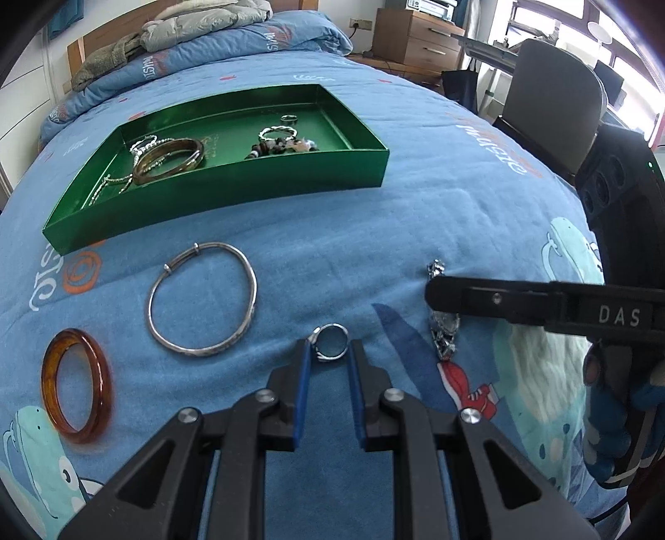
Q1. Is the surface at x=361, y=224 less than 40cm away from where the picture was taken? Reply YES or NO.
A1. YES

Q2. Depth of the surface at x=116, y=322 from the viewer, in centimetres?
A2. 11.5cm

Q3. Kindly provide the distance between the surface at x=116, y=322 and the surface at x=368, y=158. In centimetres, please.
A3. 20.3cm

